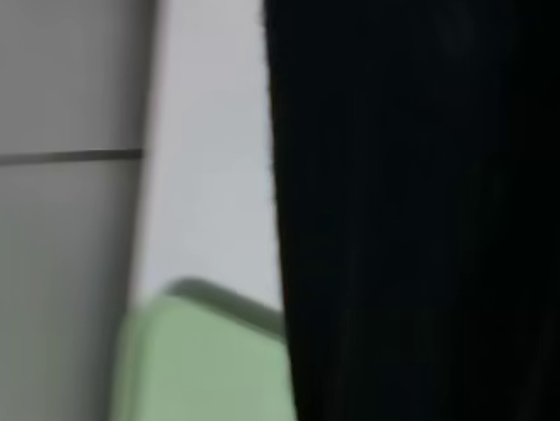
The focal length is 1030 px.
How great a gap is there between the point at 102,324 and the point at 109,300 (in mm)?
16

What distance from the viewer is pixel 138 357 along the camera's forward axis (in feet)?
1.724

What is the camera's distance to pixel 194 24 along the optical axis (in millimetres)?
482

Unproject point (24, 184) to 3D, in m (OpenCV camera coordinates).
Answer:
(-0.125, -0.012, 0.512)

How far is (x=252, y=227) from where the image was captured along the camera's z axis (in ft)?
1.546

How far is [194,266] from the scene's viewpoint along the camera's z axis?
1.629 feet

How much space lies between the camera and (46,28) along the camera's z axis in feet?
1.628

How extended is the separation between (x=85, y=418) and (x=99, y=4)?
22.3 cm

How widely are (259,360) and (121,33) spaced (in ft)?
0.568

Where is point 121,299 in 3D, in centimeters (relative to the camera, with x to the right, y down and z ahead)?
(-8.1, 4.6, 53.1)

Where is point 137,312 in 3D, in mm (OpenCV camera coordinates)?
(-73, 52, 524)

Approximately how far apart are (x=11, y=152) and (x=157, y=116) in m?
0.072

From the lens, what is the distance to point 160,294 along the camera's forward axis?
512 mm

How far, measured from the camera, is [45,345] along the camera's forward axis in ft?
1.810

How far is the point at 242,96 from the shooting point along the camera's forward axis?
1.538ft

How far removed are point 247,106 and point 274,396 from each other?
0.435 ft

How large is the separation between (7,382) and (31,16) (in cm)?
19.0

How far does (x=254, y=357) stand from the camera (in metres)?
0.478
